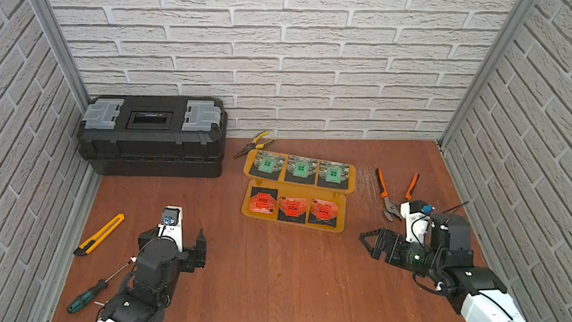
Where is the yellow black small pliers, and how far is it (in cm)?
(258, 142), 121.9 cm
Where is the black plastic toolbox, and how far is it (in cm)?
(164, 136), 100.9 cm
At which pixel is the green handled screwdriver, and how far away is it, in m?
(89, 294), 0.869 m
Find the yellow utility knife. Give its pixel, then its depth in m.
(109, 229), 0.997 m
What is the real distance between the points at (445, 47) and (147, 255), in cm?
95.6
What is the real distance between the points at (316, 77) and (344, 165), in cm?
29.8
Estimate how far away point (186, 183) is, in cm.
111.1
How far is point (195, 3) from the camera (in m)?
0.913
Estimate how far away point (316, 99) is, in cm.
114.6
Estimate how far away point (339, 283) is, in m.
0.919
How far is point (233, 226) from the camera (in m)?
1.021
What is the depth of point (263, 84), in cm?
110.4
